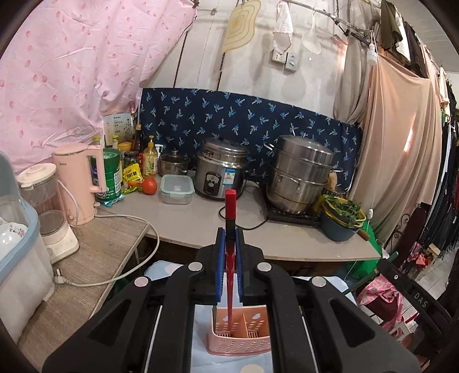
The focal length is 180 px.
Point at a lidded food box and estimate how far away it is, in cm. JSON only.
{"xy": [175, 189], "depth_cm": 70.8}
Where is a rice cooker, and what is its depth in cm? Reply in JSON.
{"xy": [221, 169], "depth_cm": 75.4}
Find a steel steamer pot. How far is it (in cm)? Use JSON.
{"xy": [301, 175], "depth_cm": 67.3}
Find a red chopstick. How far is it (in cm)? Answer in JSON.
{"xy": [230, 209], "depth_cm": 11.0}
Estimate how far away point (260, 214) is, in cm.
78.7
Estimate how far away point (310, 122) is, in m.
0.923
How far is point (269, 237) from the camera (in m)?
0.642
